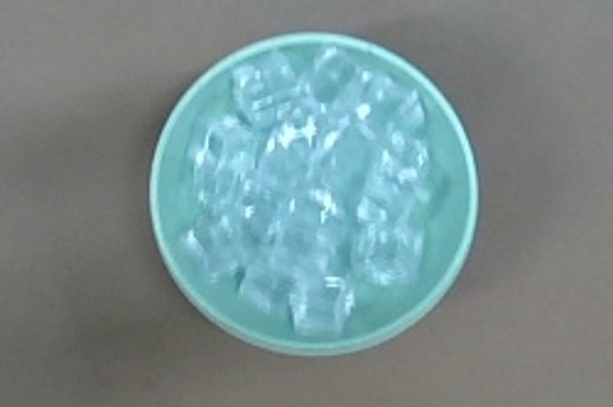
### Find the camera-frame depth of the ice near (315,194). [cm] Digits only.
40.6

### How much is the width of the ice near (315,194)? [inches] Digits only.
4.3

